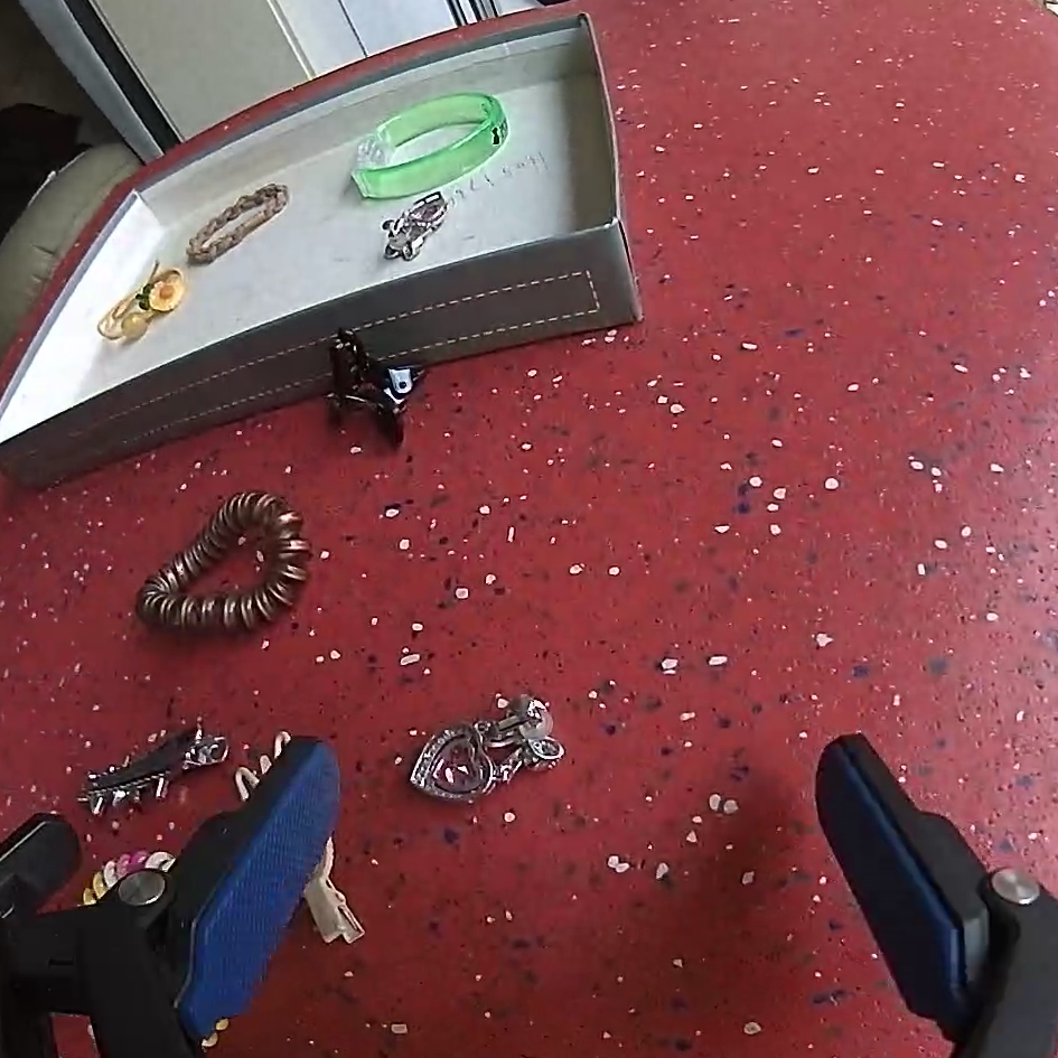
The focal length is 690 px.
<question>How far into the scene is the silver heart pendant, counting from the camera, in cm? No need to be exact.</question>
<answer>14 centimeters</answer>
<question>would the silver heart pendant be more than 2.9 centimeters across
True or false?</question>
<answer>False</answer>
